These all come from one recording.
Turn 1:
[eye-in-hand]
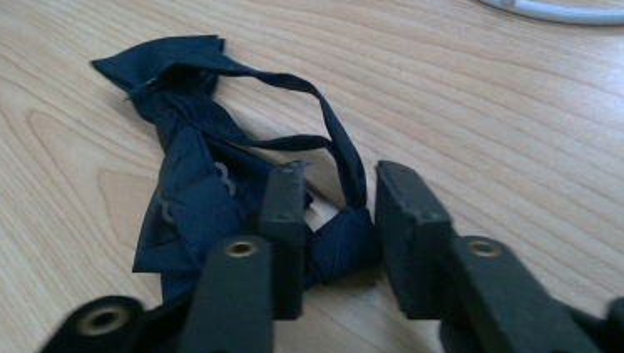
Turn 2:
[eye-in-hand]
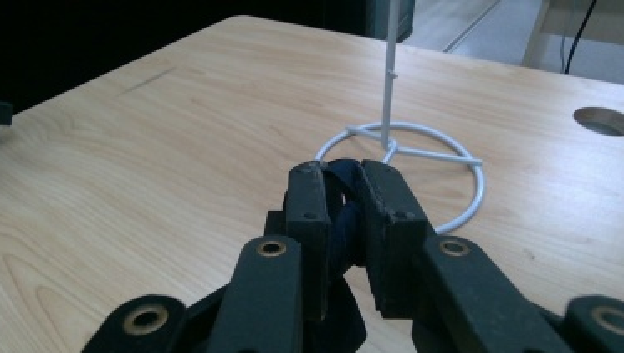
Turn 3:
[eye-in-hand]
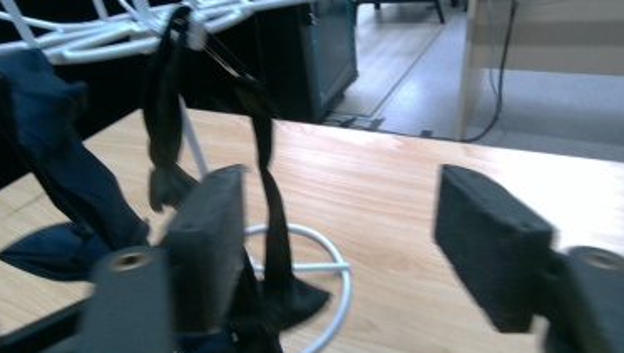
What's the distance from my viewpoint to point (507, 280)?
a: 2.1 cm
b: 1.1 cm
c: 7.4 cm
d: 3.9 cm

c

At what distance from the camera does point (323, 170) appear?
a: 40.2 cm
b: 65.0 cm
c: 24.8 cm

a

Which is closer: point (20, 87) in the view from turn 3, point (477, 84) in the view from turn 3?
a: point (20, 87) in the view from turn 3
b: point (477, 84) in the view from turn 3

a

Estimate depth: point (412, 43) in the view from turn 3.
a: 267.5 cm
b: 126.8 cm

a

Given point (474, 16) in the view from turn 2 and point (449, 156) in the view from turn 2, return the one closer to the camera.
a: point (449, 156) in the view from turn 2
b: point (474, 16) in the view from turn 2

a

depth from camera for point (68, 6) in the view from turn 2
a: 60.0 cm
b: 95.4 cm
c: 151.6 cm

b

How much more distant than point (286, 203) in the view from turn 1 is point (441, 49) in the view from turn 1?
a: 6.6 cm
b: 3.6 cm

a

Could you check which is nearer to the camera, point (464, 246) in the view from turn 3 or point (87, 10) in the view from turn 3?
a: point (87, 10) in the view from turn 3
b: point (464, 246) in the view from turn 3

b

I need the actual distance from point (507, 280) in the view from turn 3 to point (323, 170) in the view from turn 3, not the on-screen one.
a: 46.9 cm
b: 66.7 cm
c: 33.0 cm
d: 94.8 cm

c

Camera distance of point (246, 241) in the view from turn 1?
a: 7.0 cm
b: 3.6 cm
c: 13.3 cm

a

